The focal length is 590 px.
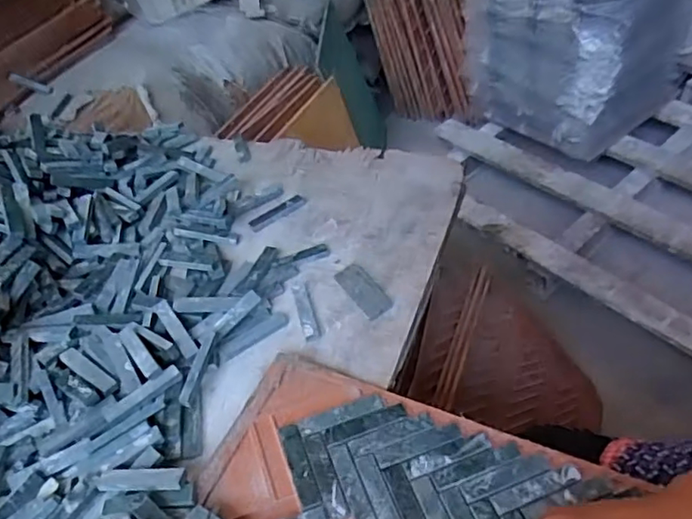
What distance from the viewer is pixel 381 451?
40.6cm

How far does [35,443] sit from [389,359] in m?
0.276

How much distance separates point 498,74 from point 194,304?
3.158ft

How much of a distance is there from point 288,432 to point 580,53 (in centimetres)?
95.0

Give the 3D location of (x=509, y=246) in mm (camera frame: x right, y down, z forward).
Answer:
(295, -21, 1057)

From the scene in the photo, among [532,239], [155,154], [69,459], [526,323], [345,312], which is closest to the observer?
[69,459]

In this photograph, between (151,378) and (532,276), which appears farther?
(532,276)

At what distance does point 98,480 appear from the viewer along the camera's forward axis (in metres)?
0.406

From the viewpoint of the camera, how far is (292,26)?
4.031 ft

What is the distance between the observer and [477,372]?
73.3 cm

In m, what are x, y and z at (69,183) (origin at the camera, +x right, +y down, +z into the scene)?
(-0.287, -0.078, 0.630)

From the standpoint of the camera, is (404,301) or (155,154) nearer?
(404,301)

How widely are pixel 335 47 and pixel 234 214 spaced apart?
0.889m

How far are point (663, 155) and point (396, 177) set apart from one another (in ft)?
2.782

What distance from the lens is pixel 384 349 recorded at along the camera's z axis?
0.472 metres

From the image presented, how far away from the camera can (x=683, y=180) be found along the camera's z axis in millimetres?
1144

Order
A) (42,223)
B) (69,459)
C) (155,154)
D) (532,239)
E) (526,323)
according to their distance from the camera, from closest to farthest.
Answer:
(69,459) < (42,223) < (155,154) < (526,323) < (532,239)

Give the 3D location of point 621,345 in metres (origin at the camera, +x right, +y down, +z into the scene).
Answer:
(0.457, 0.144, 0.960)

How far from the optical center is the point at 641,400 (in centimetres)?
94.9

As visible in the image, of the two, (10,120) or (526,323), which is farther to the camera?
(10,120)

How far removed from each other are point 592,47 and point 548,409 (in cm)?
66.8

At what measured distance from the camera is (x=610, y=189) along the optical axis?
45.24 inches

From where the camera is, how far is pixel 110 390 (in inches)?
18.23
